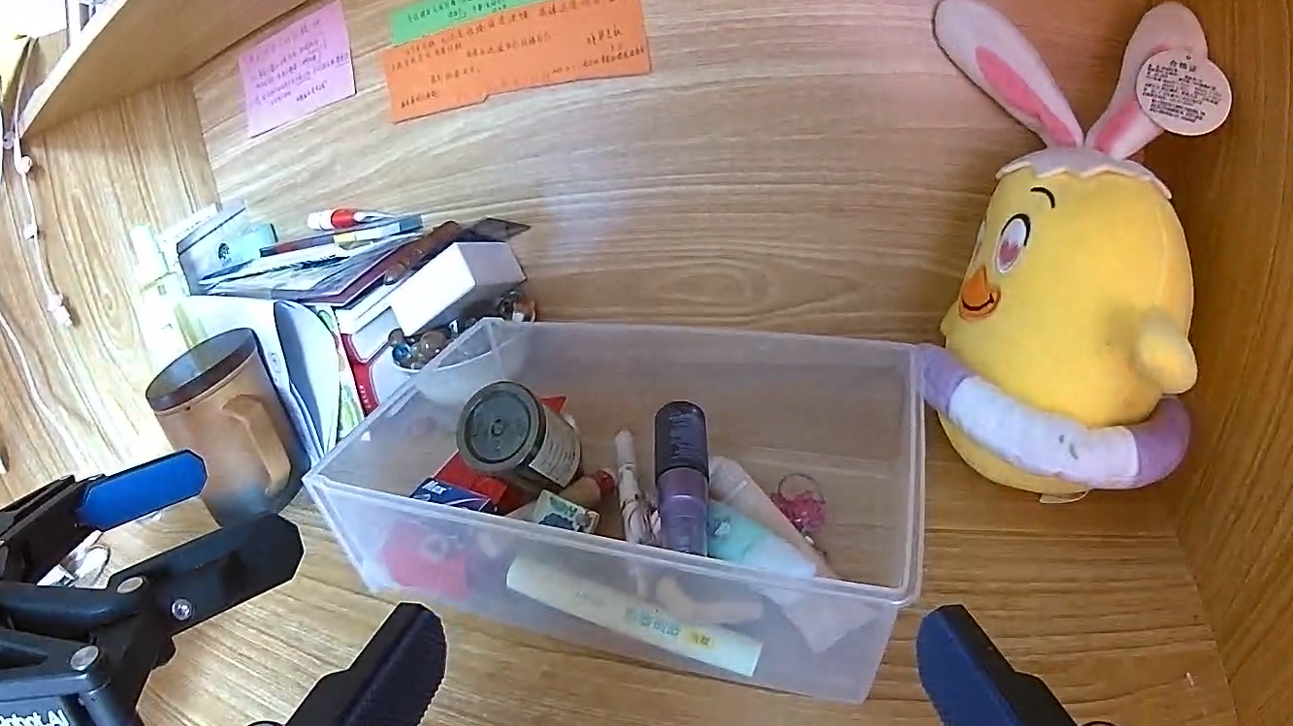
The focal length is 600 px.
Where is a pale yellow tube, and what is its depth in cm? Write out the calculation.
Pixel: (642, 617)
Opposite edges: (508, 570), (757, 663)
Size in the image = √((757 − 508)² + (663 − 570)²) = 266 px
Physical size ≈ 10.0 cm
Depth = focal length × physical size / size in the image = 600 × 10.0 / 266 = 22.6 cm
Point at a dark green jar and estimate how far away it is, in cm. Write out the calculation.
Pixel: (513, 438)
Opposite edges: (503, 480), (540, 398)
Size in the image = √((540 − 503)² + (480 − 398)²) = 90 px
Physical size ≈ 3.6 cm
Depth = focal length × physical size / size in the image = 600 × 3.6 / 90 = 24.0 cm
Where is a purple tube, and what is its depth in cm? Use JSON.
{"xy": [679, 475], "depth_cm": 27.0}
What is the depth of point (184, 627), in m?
0.094
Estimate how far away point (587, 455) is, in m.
0.354
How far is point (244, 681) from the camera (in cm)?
23.3
